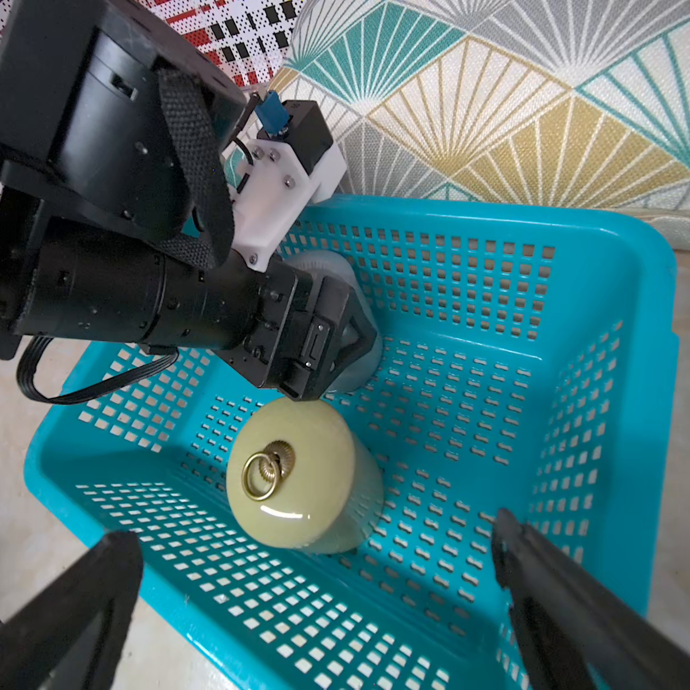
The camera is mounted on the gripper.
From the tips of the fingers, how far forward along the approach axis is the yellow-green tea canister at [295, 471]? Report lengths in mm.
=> ~99mm
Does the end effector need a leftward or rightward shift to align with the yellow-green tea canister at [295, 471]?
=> left
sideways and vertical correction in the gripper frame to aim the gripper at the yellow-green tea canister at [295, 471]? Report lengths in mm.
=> 11mm to the left, 68mm down
